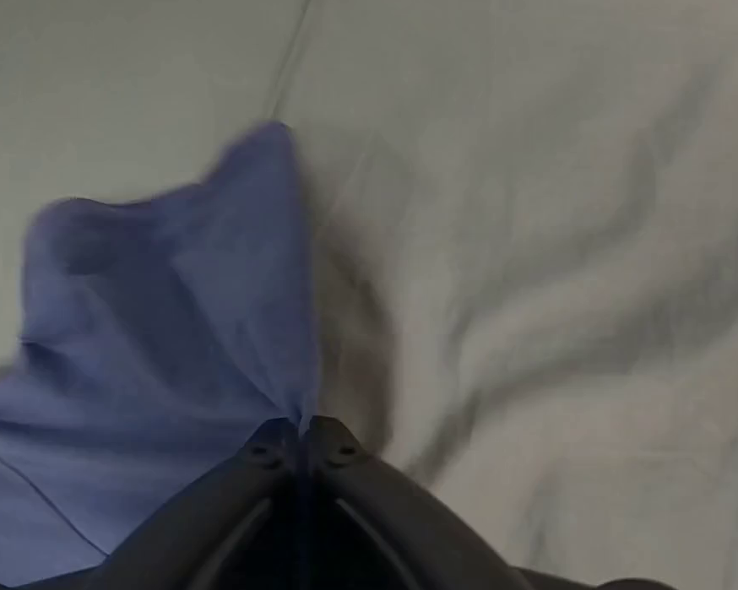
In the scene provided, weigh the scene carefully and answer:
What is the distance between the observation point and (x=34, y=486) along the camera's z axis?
0.166m

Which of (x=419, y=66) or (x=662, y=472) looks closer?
(x=662, y=472)

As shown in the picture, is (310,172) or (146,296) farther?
(310,172)

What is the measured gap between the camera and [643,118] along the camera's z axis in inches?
7.70

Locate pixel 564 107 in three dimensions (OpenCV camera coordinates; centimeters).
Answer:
(9.3, -8.3, 20.1)

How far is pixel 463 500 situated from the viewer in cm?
15.3

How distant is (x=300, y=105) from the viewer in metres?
0.212

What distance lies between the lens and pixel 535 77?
20.8 centimetres

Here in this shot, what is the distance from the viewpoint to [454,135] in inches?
7.87

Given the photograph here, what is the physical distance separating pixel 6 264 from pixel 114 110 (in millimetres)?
104

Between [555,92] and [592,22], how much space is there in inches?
2.57

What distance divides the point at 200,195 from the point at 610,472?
0.643 ft

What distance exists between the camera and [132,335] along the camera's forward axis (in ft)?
0.554

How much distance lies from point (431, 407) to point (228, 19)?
0.238m

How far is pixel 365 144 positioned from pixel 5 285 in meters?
0.191

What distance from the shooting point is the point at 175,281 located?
0.181 metres

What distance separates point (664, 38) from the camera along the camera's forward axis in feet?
0.699

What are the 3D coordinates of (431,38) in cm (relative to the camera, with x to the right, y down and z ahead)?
(3.5, -13.0, 22.1)

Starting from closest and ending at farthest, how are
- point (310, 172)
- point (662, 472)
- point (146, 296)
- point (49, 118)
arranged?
point (662, 472), point (146, 296), point (310, 172), point (49, 118)

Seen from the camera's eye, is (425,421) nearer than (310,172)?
Yes

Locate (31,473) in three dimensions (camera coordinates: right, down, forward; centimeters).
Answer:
(-14.2, 8.4, 16.6)

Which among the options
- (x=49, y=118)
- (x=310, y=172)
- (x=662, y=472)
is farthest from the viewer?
(x=49, y=118)

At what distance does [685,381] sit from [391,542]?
146 millimetres
